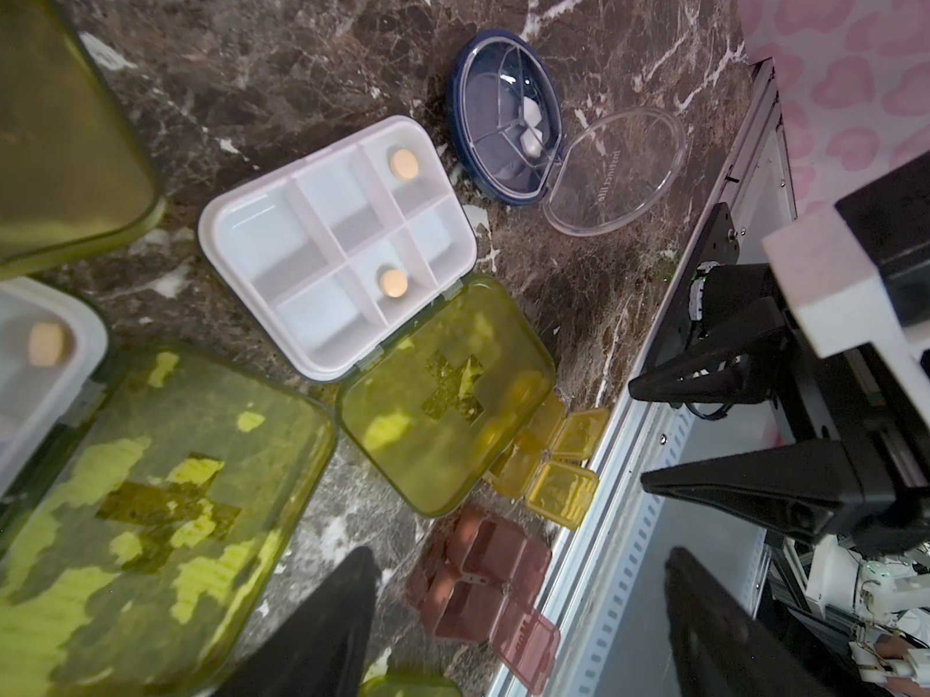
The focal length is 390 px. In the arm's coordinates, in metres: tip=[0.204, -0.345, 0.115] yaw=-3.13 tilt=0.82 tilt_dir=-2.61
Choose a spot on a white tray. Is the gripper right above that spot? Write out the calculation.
White tray: pixel (304, 234)
Spot straight below the gripper: (354, 451)
Offset right in the picture: about -0.020 m
Offset up in the picture: about 0.082 m
Picture right, in the arm's axes = (cos(yaw), sin(yaw)) = (cos(-3.13), sin(-3.13)) = (-1.000, -0.012)
Picture up, in the arm's axes = (-sin(yaw), cos(yaw)) = (0.012, -1.000)
Move = offset right * picture right + offset up * picture up = -0.020 * (-1.000, -0.012) + 0.082 * (0.012, -1.000) = (0.021, -0.082) m
Goal = tip + move = (0.204, -0.345) + (0.021, -0.082) = (0.225, -0.427) m
Length of the move = sqrt(0.021^2 + (-0.082)^2) = 0.085 m
Lined up (within 0.02 m)? 0.085 >= 0.02, so no
